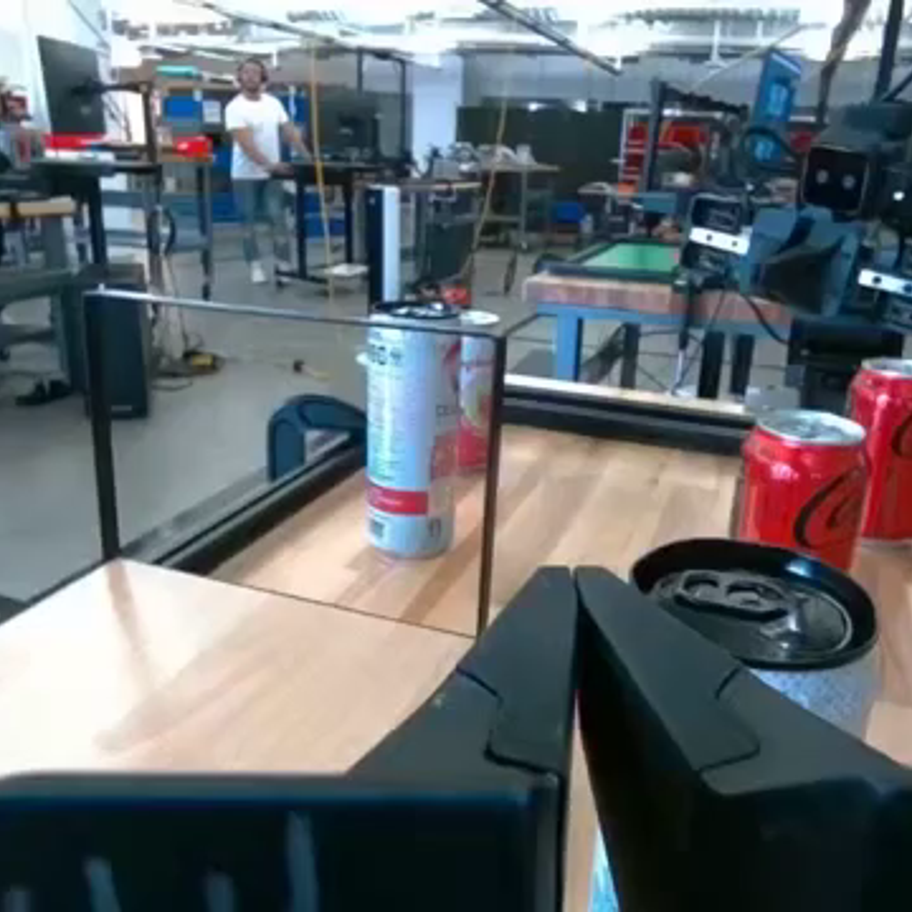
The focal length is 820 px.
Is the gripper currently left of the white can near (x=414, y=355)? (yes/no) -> No.
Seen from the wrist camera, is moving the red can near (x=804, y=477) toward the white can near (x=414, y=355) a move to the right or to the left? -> left
